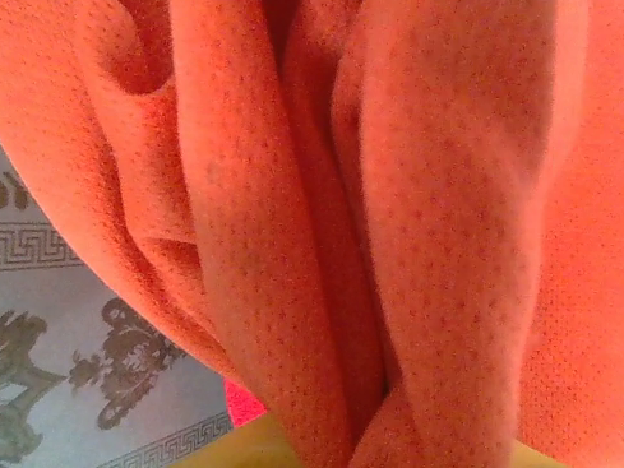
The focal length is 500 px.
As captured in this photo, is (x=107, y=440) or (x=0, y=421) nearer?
(x=0, y=421)

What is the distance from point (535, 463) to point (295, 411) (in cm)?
3.3

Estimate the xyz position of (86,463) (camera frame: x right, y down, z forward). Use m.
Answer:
(-0.078, 0.080, 0.178)

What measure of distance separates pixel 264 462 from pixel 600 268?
86mm

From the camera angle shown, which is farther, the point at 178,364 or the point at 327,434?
the point at 178,364

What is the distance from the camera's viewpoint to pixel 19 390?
0.514ft

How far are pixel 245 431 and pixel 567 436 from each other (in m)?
0.07

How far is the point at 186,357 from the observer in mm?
211

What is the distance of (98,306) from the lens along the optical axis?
0.577 ft

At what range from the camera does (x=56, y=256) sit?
162 mm

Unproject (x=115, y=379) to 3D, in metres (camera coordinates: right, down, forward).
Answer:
(-0.071, 0.053, 0.184)

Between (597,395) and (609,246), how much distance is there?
35 mm

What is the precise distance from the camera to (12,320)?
0.502 feet

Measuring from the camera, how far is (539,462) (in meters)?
0.06

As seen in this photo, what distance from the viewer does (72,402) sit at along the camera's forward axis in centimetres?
17.1

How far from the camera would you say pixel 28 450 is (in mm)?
161

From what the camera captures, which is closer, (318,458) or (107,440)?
(318,458)

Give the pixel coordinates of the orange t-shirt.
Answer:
[451,188]
